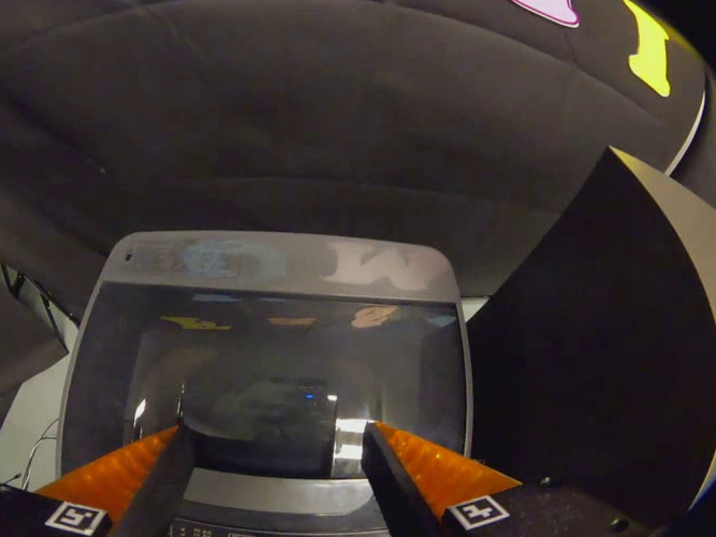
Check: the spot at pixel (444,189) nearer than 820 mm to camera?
Yes
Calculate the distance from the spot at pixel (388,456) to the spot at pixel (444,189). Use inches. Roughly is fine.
22 in
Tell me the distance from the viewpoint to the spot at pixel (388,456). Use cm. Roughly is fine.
12 cm
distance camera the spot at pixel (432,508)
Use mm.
80 mm
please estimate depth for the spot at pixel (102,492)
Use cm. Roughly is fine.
6 cm
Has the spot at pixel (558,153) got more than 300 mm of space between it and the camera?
Yes
